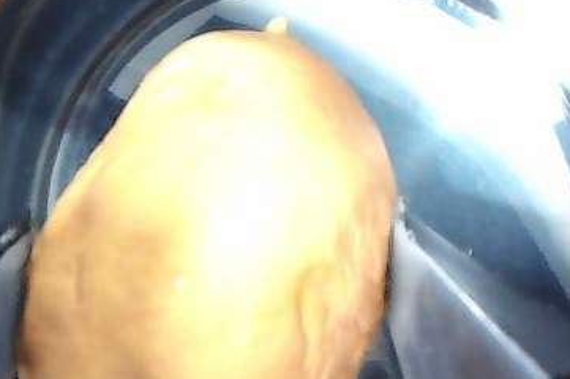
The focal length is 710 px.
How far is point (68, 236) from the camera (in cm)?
11.4
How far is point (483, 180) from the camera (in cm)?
17.4
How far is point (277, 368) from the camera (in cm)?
10.2
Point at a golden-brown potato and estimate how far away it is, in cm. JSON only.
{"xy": [210, 250], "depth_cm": 10.5}
